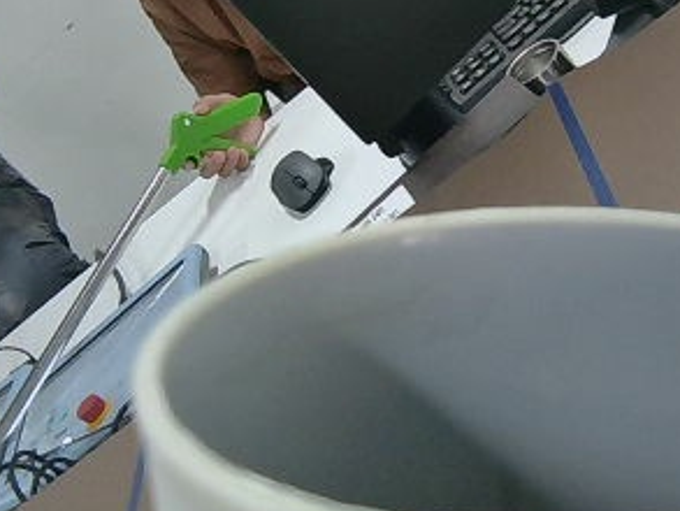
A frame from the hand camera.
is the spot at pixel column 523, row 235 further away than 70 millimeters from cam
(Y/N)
Y
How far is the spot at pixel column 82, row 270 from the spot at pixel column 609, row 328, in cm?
169.6 centimeters
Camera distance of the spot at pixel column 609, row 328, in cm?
14.5 centimeters
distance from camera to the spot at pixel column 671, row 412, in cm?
14.3 centimeters
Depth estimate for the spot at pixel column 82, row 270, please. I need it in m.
1.781 meters
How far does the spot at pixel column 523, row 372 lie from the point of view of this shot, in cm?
15.0 centimeters
